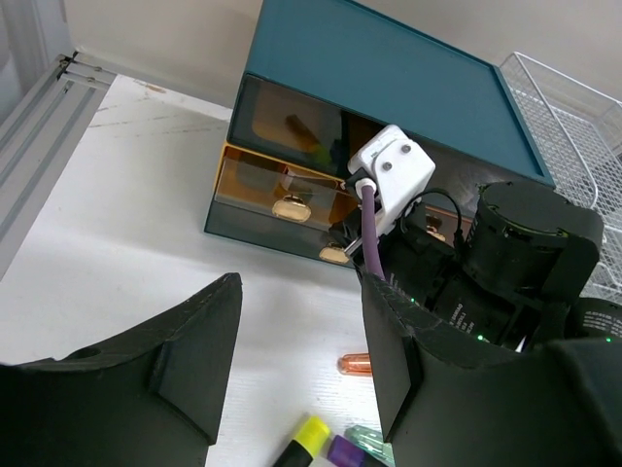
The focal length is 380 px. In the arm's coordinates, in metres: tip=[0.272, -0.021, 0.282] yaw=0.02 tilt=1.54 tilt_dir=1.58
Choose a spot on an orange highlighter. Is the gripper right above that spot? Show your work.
Orange highlighter: pixel (355, 365)
Spot straight below the gripper: (201, 424)
Error right in the picture ≈ 0.160 m
Error up in the picture ≈ 0.073 m
Picture right, in the arm's axes = (cos(yaw), sin(yaw)) = (cos(0.02), sin(0.02)) = (1.000, 0.020)
Picture up, in the arm's axes = (-sin(yaw), cos(yaw)) = (-0.020, 1.000)
Move = error right × picture right + error up × picture up = 0.160 × (1.000, 0.020) + 0.073 × (-0.020, 1.000) = (0.159, 0.076) m
Goal = tip + move = (0.272, -0.021) + (0.159, 0.076) = (0.431, 0.055) m
Distance to move = √(0.159² + 0.076²) = 0.176 m
Lined up (within 0.02 m)? 0.176 ≥ 0.02, so no
